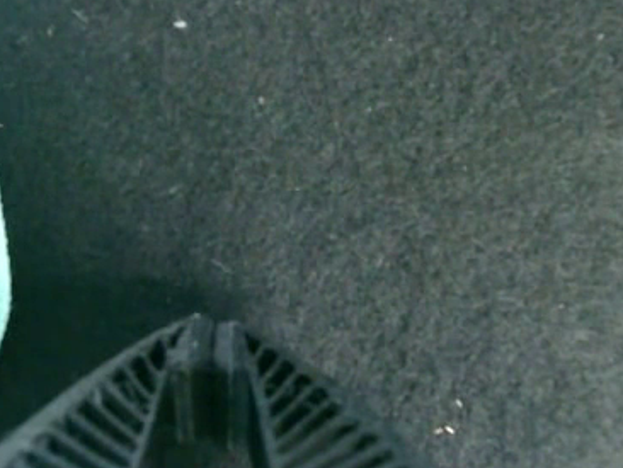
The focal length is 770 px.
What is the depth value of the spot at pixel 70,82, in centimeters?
Approx. 15.1 cm
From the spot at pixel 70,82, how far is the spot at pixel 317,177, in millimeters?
Approx. 53 mm
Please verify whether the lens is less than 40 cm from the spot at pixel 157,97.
Yes
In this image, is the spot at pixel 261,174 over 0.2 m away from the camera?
No
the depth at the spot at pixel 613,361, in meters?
Approx. 0.145 m
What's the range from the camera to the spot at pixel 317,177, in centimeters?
Approx. 15.0 cm
